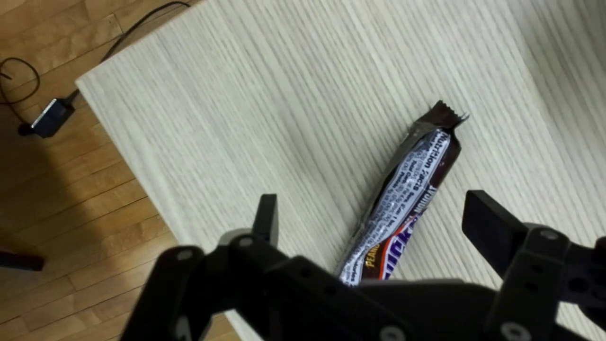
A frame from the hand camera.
Input: Need the closer of pixel (x=532, y=278) and pixel (x=398, y=192) to the camera.
Output: pixel (x=532, y=278)
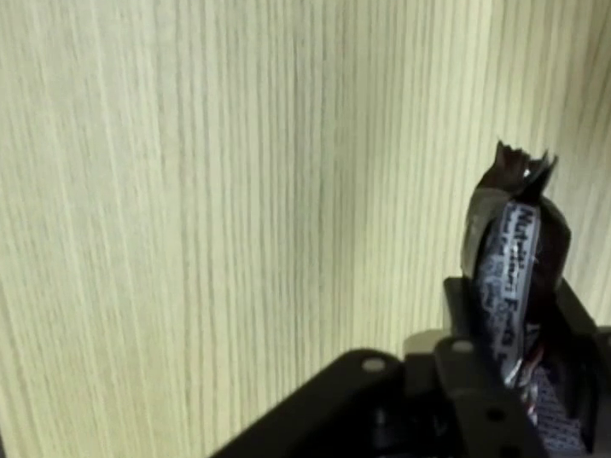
Input: Need the closer of pixel (x=257, y=141) and the dark-wrapped snack bar at (x=511, y=266) to the camera.
Output: dark-wrapped snack bar at (x=511, y=266)
